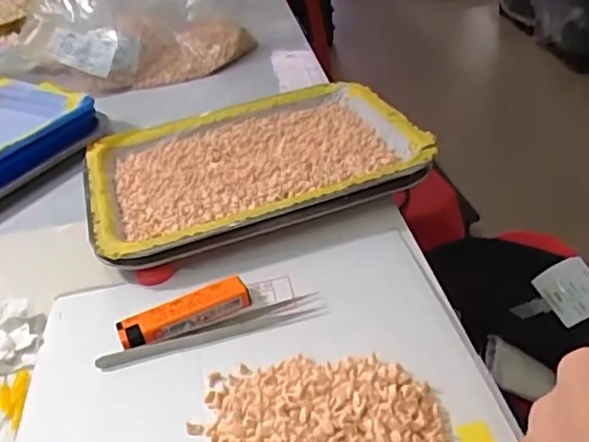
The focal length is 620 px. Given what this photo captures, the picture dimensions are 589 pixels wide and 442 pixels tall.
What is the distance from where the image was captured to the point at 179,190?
47.7 centimetres

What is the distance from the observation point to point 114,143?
53.8cm

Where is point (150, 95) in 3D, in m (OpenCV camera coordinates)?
(-0.163, -0.143, 0.698)

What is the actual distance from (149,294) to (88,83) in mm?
383

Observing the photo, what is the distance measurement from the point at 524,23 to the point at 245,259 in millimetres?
2549

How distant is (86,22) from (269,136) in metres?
0.317

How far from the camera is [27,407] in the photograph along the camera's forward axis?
345 mm

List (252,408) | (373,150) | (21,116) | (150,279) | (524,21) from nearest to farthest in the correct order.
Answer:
(252,408) → (150,279) → (373,150) → (21,116) → (524,21)

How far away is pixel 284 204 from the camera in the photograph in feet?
1.422

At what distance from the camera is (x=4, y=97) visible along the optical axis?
2.144 feet

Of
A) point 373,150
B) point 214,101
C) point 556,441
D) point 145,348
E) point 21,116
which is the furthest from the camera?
point 214,101

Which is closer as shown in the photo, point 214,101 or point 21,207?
point 21,207

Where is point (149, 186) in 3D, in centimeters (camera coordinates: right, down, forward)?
(-11.6, -2.8, 49.3)

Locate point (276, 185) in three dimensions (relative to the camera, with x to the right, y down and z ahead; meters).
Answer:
(-0.014, -0.027, 0.467)

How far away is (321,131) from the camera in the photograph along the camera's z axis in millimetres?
529

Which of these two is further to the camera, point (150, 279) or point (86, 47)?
point (86, 47)

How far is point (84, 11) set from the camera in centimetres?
71.2

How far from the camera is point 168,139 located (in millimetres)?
543

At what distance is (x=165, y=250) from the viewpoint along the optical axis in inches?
16.14

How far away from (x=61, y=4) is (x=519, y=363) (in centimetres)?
63.7

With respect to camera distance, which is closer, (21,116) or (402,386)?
(402,386)

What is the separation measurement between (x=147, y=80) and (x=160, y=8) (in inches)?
3.24

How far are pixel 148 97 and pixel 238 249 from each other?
336mm
